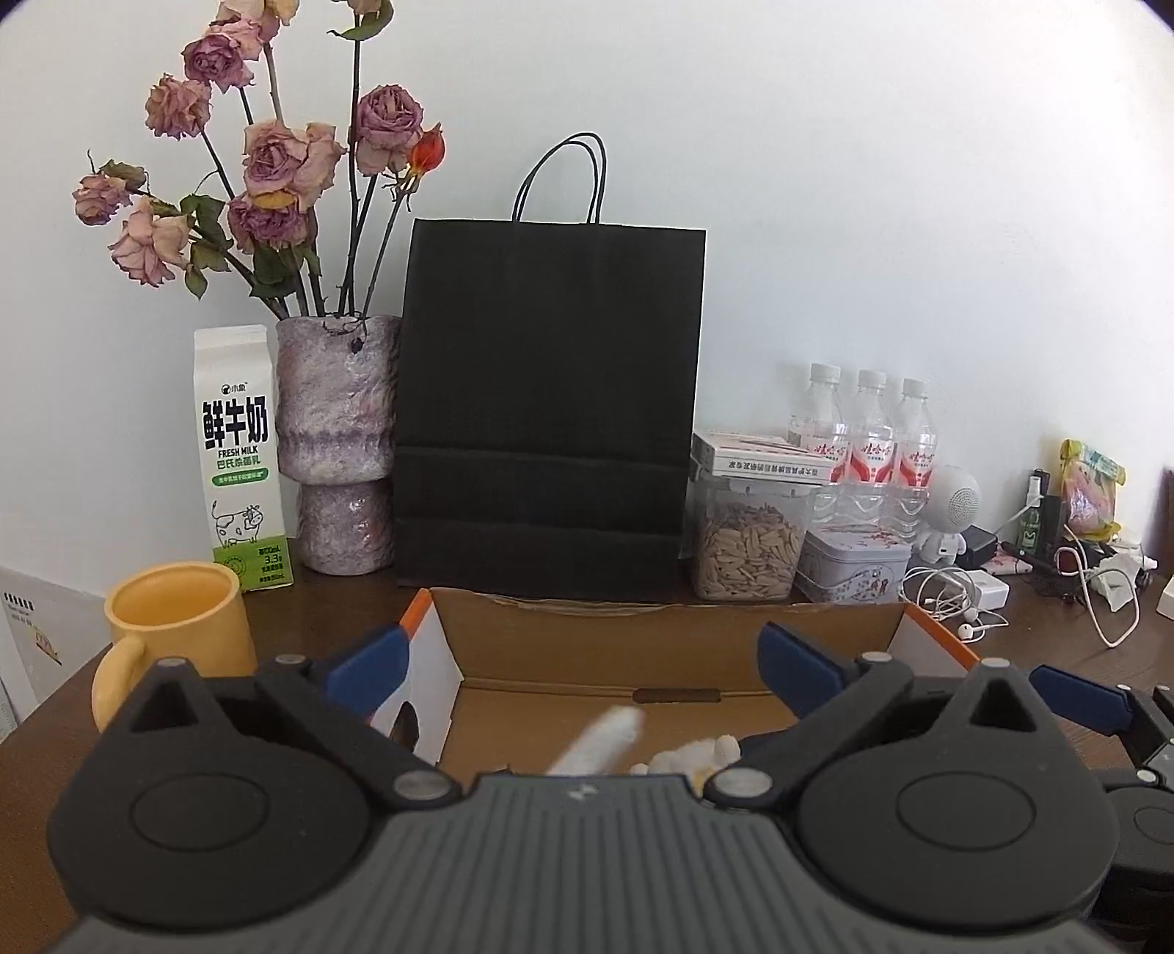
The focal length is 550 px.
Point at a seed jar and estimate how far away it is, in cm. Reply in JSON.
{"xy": [748, 543], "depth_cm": 47.0}
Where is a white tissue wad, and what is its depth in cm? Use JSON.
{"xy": [602, 742], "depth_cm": 29.3}
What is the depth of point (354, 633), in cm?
38.8
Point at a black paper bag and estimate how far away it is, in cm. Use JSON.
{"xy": [551, 404], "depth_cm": 44.7}
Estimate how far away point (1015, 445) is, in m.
0.583
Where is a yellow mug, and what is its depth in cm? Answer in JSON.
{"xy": [175, 624], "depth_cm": 22.7}
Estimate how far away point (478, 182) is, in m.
0.495
